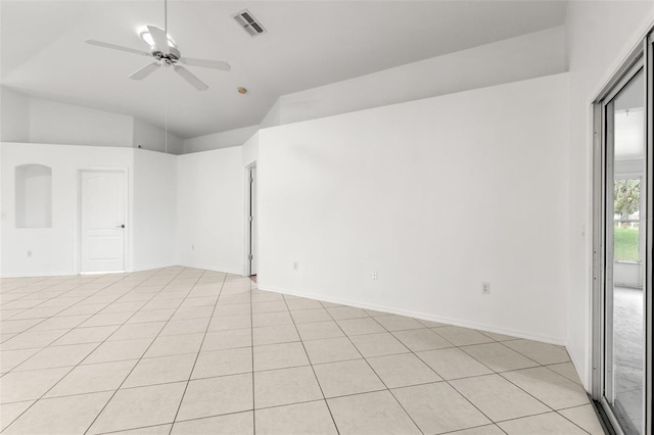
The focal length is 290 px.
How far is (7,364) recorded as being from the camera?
2.36 meters

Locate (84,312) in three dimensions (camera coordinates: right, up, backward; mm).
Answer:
(-3021, -1189, -3592)

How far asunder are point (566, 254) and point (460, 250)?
35.7 inches

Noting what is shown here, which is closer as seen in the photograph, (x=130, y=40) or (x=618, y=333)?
(x=618, y=333)

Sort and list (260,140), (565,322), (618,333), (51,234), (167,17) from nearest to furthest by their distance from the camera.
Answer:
(618,333) < (565,322) < (167,17) < (260,140) < (51,234)

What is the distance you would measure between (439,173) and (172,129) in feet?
22.1

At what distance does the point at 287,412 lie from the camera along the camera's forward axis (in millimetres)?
1794

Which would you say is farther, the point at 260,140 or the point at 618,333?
the point at 260,140

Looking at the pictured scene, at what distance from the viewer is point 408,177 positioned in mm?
3449

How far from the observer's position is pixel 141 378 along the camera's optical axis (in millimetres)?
2158

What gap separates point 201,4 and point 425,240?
140 inches

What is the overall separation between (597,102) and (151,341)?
4.19 m

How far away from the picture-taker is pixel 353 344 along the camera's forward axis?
2734mm

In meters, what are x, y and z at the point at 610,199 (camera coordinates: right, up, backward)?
(1.88, 0.12, -1.91)

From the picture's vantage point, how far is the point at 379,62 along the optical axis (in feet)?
12.9

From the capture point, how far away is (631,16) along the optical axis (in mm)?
1425

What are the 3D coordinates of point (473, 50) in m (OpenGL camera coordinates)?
(1.81, 2.06, -3.55)

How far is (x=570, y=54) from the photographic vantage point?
107 inches

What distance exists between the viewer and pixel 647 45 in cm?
132

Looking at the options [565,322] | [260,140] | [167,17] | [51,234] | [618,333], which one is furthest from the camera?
[51,234]

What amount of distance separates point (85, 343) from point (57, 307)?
1617mm

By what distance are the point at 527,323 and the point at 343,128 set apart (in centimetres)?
304
